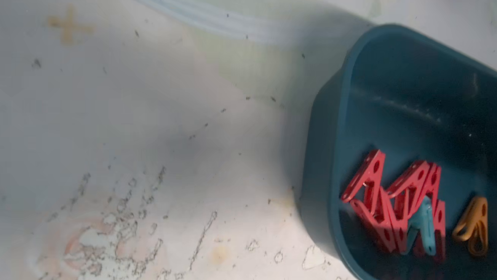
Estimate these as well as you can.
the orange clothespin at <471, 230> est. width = 33 mm
